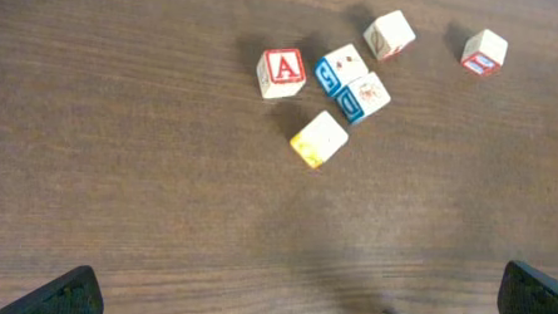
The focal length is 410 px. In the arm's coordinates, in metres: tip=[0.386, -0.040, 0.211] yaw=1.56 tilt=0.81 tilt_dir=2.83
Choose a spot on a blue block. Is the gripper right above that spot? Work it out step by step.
Blue block: at (345, 98)
Where the gripper would land: (208, 276)
Offset right in the image ~ 0.104 m
Offset up in the image ~ 0.150 m
Image right, in the arm's axes = (cos(yaw), sin(yaw)) = (cos(1.56), sin(1.56)) = (0.011, 1.000)
Image up, in the arm's axes = (-sin(yaw), cos(yaw)) = (-1.000, 0.011)
Move = offset right * image right + offset up * image up = 0.104 * (0.011, 1.000) + 0.150 * (-1.000, 0.011) = (-0.149, 0.106) m
New position = tip + move = (0.386, -0.040) + (-0.149, 0.106) = (0.237, 0.066) m
Distance to move = sqrt((-0.149)**2 + 0.106**2) = 0.183 m
Lined up (within 0.02 m)? 0.183 >= 0.02, so no
